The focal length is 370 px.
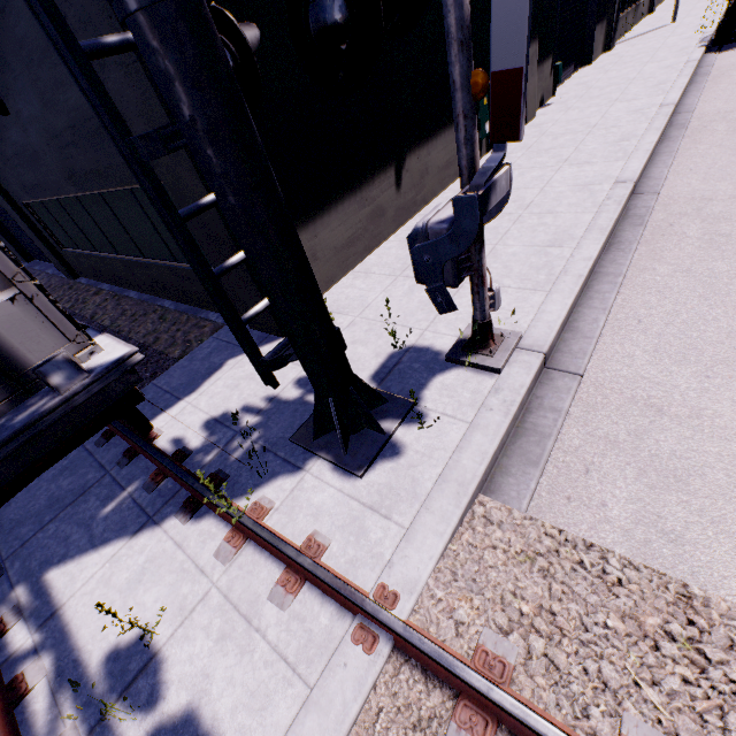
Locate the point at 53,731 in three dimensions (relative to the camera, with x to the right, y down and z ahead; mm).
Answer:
(-2327, 2693, 2723)

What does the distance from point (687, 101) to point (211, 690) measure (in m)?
15.2

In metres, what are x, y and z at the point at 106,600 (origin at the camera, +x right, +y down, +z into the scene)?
(-2.41, 2.14, 3.39)

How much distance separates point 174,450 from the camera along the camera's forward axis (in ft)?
15.3

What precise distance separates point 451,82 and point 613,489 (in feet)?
11.7

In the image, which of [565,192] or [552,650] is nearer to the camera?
[552,650]

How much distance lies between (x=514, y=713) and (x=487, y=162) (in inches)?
147

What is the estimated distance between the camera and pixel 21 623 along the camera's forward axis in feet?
11.3

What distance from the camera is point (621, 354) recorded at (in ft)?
13.9

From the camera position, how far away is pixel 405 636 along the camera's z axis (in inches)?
96.0

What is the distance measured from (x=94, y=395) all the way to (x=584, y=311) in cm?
579

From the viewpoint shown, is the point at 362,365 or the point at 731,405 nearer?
the point at 731,405

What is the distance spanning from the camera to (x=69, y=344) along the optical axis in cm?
368

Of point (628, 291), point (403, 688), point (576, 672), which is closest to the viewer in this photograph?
point (576, 672)

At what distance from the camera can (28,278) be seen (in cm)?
332

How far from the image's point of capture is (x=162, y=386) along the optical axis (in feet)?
19.2

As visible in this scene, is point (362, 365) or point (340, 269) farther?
point (340, 269)

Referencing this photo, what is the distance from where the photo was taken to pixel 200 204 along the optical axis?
2.76 meters

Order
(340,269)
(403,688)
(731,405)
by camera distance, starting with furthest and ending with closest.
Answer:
1. (340,269)
2. (731,405)
3. (403,688)

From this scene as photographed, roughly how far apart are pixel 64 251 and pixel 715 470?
1559 centimetres

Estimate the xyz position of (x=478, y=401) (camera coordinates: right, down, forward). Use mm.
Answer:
(1190, 364, 3947)

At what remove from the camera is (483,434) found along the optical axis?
3605mm

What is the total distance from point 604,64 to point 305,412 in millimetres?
19873
